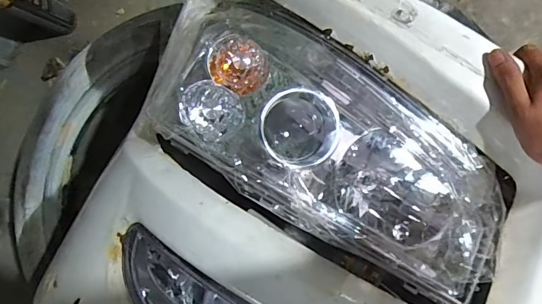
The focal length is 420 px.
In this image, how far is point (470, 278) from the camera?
17.02 inches

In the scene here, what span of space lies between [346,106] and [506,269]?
231 mm

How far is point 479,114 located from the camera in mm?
431

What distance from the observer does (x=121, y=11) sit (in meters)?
0.937

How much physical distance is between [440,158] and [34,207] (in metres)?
0.652

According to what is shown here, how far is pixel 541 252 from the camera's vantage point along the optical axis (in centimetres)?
43.2

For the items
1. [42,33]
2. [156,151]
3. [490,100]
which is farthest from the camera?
[42,33]

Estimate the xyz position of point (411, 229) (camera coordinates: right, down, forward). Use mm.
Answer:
(143, 79, 442)

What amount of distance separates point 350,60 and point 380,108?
0.061m

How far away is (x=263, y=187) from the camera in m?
0.438

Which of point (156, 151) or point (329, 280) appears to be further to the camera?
point (156, 151)

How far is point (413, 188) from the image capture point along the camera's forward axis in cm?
44.9

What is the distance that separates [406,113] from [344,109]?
0.210ft

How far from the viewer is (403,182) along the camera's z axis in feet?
1.480

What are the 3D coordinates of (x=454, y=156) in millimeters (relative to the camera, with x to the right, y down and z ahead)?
(188, 5, 445)

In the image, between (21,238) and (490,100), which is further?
(21,238)

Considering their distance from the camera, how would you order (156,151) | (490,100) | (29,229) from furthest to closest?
(29,229) > (156,151) > (490,100)

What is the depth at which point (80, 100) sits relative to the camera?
2.316 ft

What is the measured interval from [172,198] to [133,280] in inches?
5.00

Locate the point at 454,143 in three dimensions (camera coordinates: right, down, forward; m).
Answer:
(0.189, -0.009, 0.445)

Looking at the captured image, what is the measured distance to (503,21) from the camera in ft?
2.868

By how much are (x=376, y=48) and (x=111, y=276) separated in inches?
15.55

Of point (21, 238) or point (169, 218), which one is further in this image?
point (21, 238)
